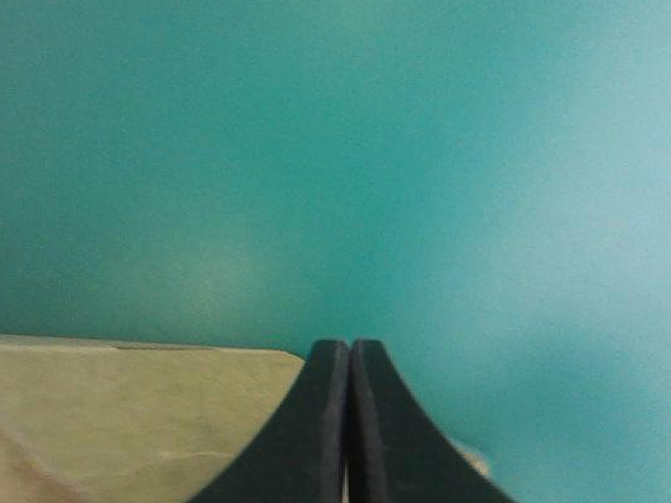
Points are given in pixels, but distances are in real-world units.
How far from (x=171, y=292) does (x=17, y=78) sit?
0.186 meters

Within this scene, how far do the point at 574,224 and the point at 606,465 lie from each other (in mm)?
96

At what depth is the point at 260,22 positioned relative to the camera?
33.8 centimetres

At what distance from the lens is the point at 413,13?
1.002 feet

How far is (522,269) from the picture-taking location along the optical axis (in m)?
0.271

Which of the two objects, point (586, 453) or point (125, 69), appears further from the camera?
point (125, 69)

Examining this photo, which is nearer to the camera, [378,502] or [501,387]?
[378,502]

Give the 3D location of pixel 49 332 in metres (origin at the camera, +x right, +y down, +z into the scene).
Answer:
(-0.161, 0.046, 0.361)

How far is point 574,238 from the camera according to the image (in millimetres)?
265

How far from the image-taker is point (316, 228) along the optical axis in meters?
0.309

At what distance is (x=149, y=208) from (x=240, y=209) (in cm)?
5.7

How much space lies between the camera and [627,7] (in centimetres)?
26.8

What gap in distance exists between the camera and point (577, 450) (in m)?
0.256

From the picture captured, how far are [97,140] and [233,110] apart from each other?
0.090m

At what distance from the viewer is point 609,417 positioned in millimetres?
253

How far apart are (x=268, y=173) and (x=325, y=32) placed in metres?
0.079

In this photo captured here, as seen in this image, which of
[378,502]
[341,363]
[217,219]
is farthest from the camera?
[217,219]

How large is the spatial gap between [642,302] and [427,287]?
3.43 inches

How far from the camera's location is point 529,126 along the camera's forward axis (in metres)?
0.278

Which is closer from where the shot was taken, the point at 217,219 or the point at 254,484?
the point at 254,484

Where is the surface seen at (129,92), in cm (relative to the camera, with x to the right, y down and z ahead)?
(-12.0, -9.3, 36.4)

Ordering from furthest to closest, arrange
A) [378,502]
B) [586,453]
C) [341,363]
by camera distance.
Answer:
[586,453] → [341,363] → [378,502]

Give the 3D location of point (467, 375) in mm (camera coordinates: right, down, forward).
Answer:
(57, 53, 274)
